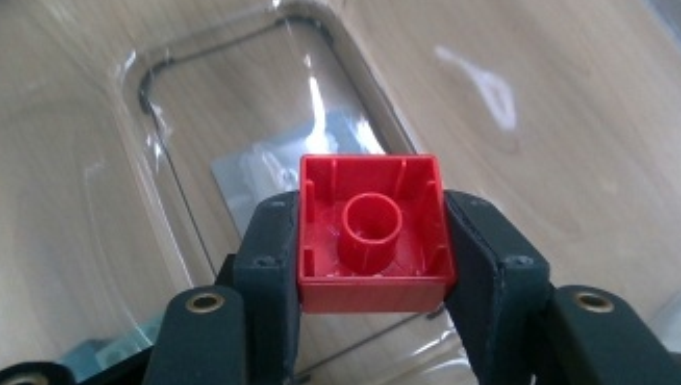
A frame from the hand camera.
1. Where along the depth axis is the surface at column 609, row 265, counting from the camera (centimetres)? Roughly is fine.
Somewhere near 22 cm.
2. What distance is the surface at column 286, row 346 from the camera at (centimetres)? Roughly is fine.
The surface at column 286, row 346 sits about 8 cm away.
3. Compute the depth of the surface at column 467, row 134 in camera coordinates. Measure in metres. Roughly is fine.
0.23 m or so.
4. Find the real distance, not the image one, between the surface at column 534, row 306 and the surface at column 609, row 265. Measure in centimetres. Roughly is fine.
Roughly 17 cm in a straight line.
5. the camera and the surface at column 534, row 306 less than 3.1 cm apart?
no
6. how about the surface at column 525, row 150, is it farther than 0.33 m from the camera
no
